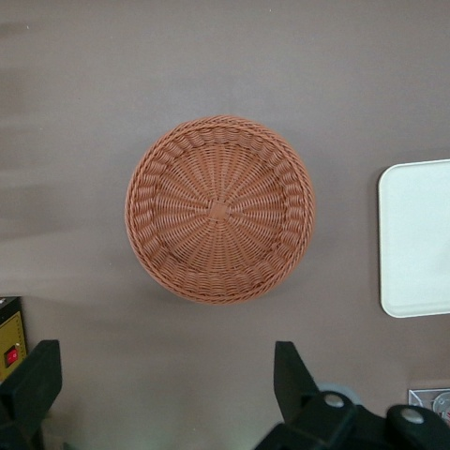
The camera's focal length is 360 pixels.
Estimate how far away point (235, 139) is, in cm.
57.1
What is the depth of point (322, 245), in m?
0.622
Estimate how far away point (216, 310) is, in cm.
64.7
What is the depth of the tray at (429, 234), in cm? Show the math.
Physical size ≈ 26.6 cm
Edges: (436, 160), (436, 314)
Size in the image = 314 - 160 = 154 px
Distance = focal length * physical size / size in the image = 360 * 26.6 / 154 = 62.2 cm
